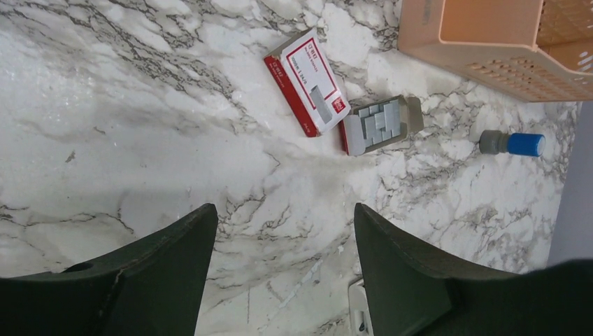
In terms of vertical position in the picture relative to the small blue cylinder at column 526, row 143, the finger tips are further down.
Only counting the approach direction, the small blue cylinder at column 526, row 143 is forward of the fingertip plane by 17.1 cm.
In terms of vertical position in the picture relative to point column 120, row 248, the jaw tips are further up.
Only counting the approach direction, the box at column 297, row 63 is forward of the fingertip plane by 10.9 cm.
